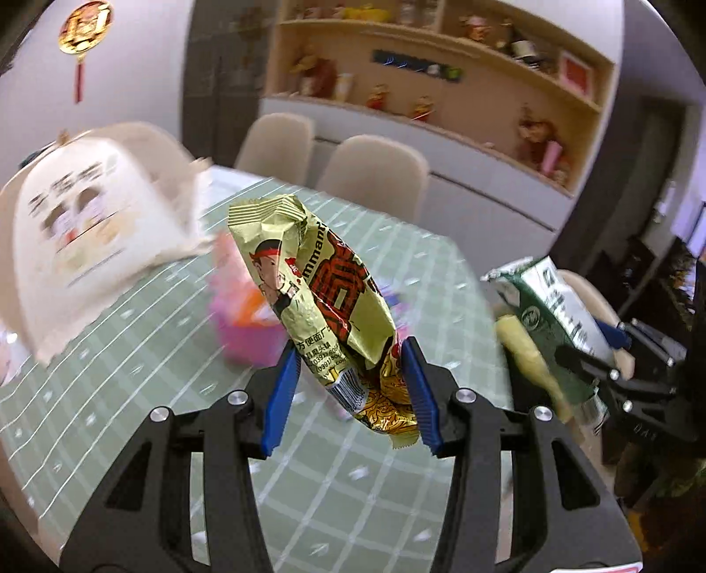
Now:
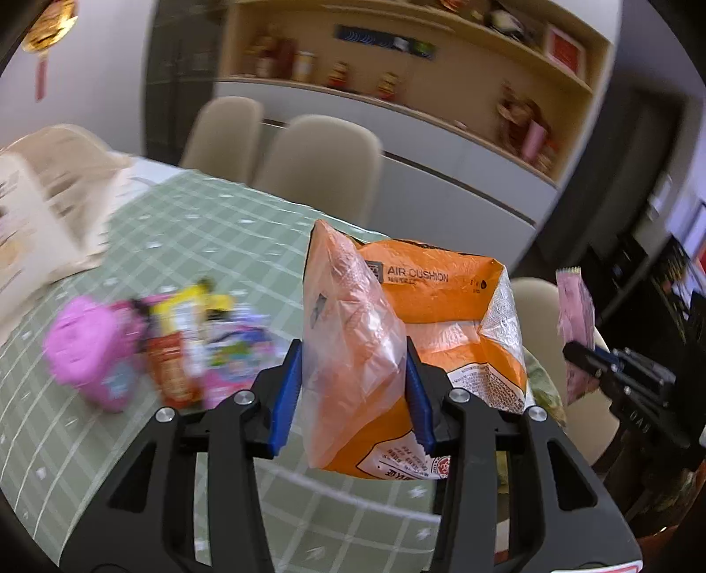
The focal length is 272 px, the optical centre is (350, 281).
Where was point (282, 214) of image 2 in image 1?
[368, 220]
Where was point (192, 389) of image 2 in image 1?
hidden
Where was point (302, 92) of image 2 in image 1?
[344, 111]
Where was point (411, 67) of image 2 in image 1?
[442, 90]
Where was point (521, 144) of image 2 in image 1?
[540, 161]
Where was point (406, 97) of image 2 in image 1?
[439, 118]
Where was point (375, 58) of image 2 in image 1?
[409, 82]
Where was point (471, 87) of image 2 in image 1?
[495, 109]
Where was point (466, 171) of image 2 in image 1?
[494, 186]
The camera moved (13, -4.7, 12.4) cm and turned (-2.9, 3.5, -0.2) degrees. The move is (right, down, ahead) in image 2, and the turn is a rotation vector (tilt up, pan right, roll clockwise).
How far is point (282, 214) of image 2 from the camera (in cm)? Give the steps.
Same point in image 1: (368, 220)
Lens distortion: small
With the camera's turn undone = (368, 220) rotated by (2.9, -3.5, 0.2) degrees = (352, 206)
Parallax in x = 352 − 282 = 70 px
Pixels from centre = 352 − 350 = 2 px
Depth = (focal length × move right − pixels from centre × move ahead) / parallax = (272 × 13 − 2 × 12.4) / 70 = (3536 − 24.8) / 70 = 3511.2 / 70 = 50.2 cm
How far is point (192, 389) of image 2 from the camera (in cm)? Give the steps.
Same point in image 1: hidden, so can't triangulate
Estimated depth ≈ 19.7 cm
